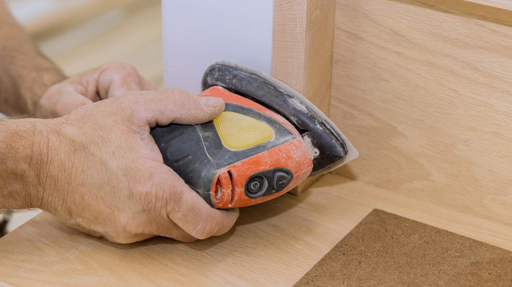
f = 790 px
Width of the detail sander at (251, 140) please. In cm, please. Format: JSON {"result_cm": 9.6}
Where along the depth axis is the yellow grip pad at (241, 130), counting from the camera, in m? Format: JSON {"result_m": 0.551}
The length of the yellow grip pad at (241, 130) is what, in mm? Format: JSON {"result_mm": 43}
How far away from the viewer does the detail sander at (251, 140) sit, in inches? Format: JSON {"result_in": 21.4}
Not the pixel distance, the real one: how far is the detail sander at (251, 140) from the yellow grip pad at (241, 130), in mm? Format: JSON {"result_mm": 12}
